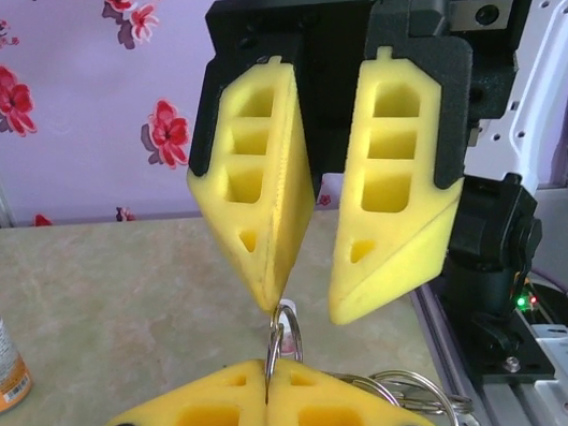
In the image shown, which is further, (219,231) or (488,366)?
(488,366)

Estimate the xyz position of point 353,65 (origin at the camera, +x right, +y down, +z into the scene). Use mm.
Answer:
(22, -46, 135)

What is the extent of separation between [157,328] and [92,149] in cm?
41.8

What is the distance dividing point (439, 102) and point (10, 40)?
786 mm

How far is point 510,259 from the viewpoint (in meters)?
0.376

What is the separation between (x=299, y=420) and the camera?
68 mm

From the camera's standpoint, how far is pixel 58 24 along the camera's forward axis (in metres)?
0.655

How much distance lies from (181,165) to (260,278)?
2.226ft

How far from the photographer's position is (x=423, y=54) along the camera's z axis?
10.8 cm

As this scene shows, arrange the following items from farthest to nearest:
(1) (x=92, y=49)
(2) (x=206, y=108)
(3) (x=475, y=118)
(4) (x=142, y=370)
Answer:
1. (1) (x=92, y=49)
2. (4) (x=142, y=370)
3. (3) (x=475, y=118)
4. (2) (x=206, y=108)

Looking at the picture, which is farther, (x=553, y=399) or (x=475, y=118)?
(x=553, y=399)

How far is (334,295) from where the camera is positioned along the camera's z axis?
0.093 metres

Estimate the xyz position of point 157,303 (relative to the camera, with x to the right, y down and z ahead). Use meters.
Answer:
(-0.157, 0.112, 0.512)

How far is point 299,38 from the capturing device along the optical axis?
12.5cm

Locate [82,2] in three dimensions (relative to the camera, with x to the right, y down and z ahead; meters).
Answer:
(-0.313, -0.326, 0.641)

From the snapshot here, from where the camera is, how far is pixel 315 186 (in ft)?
0.534

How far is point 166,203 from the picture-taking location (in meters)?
0.780

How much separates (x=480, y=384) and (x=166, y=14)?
2.090 ft

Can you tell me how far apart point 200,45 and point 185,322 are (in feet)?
1.419

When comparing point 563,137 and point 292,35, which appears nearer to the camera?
point 292,35

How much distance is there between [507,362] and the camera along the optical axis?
0.369 metres

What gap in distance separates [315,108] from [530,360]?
0.350 metres

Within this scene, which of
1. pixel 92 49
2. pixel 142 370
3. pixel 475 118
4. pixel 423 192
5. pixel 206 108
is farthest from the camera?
pixel 92 49
